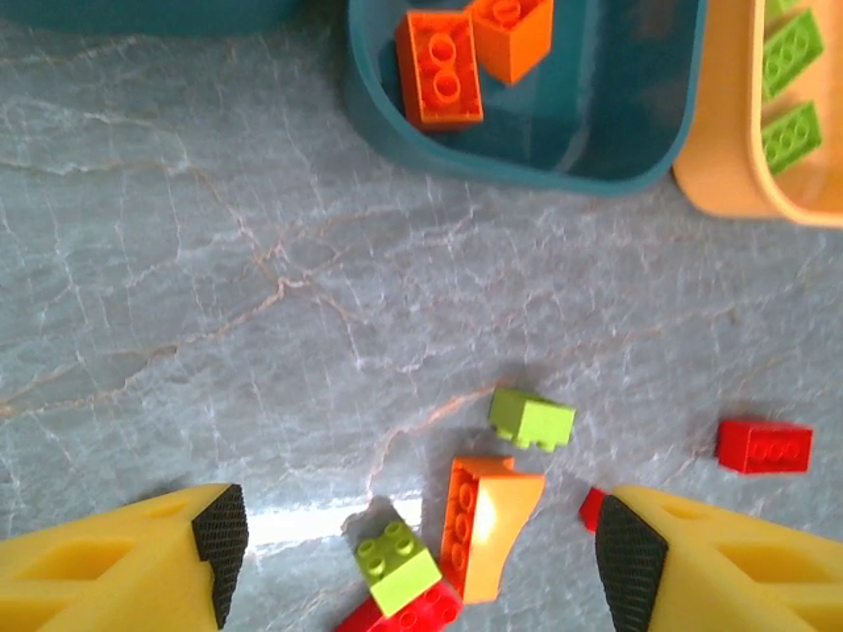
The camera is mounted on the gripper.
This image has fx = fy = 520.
Looking through the camera, which side of the orange lego at x=435, y=40 does the small red plastic brick at x=754, y=447 not sit on, left or right?
Answer: left
To drag the small red plastic brick at x=754, y=447 away from the green lego at x=399, y=569, should I pull it leftward in the picture?
Answer: no
